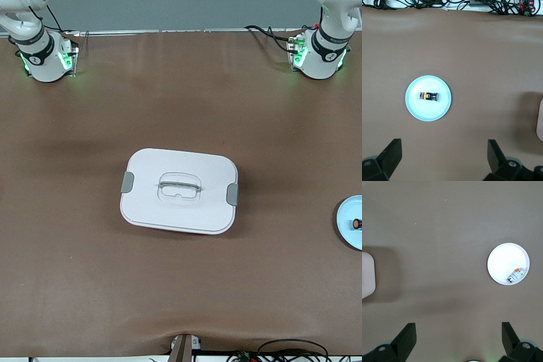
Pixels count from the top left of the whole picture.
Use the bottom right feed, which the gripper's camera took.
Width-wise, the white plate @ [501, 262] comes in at 186 millimeters.
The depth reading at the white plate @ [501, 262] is 651 millimeters.
